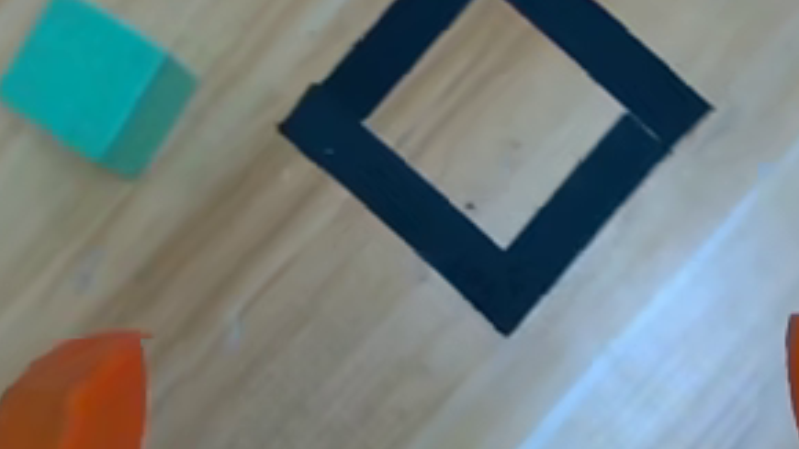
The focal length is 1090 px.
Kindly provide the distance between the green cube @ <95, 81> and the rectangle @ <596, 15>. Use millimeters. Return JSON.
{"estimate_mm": 162}
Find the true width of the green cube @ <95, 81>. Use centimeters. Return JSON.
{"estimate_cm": 5.1}
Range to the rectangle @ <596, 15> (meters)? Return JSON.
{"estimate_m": 0.358}
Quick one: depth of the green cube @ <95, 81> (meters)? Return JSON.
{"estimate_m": 0.323}
